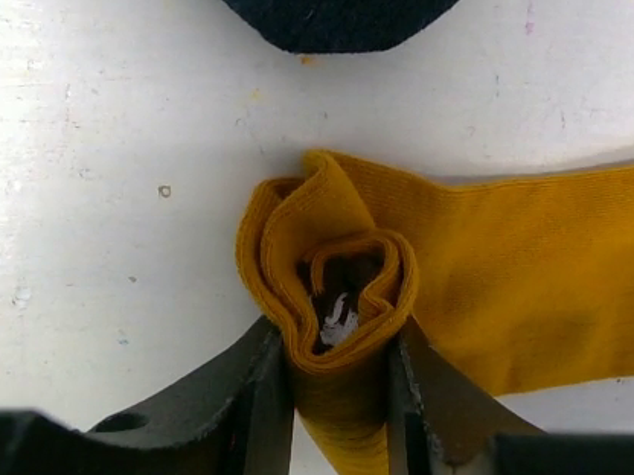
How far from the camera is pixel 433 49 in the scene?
14.1 centimetres

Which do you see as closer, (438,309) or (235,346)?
(235,346)

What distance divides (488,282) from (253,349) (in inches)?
3.27

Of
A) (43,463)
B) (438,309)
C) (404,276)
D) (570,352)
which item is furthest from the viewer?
(570,352)

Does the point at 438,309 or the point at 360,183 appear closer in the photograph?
the point at 360,183

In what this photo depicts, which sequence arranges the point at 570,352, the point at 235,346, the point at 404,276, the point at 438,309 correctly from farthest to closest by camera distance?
the point at 570,352
the point at 438,309
the point at 404,276
the point at 235,346

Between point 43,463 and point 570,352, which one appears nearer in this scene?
point 43,463

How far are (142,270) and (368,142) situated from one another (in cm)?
6.1

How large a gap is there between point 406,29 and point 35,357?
112 millimetres

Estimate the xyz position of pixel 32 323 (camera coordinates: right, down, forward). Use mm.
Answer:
(-64, 20, 140)

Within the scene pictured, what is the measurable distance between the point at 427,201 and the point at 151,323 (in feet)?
0.243

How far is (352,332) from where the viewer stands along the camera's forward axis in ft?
0.420

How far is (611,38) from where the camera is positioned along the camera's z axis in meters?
0.152

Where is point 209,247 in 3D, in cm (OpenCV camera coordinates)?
(-2.5, 0.2, 14.5)

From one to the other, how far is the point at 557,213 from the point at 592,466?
0.143 metres

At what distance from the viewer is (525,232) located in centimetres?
16.2

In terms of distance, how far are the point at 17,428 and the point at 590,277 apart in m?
0.172

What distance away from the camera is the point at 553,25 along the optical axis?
0.146m

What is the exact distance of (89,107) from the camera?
0.125m

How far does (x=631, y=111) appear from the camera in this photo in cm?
16.4

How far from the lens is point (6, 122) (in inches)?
4.82

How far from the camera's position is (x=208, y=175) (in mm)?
138

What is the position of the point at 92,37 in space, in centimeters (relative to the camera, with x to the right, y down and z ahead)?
(-4.4, -3.9, 12.0)
